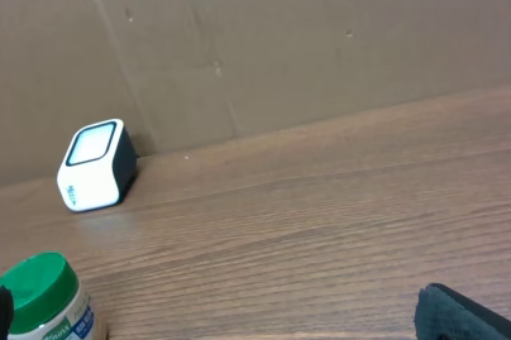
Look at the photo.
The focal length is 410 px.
Query: The jar at (57,331) on the left side of the tool? Yes or no?
Result: yes
Query: Suppose you drive the end effector forward by 30 centimeters. Would you still come up short of the jar at (57,331)? Yes or no?
Result: no
Query: Should the arm shift up or down, in the image from its camera, to be aimed at the jar at (57,331)?
Result: down
